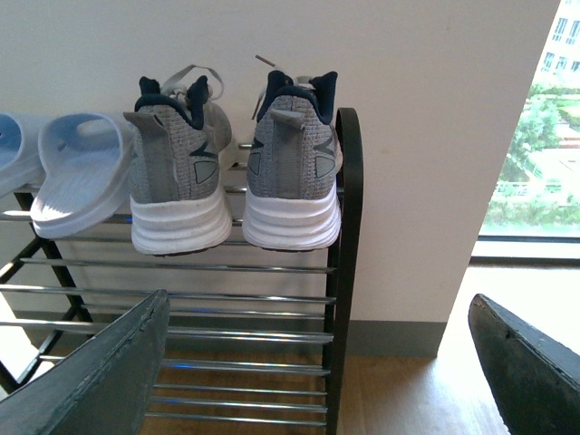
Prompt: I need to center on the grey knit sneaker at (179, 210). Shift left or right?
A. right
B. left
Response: B.

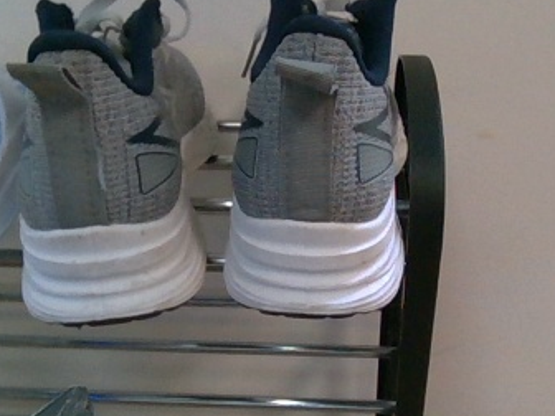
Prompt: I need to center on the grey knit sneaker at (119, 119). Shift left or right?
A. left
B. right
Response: A.

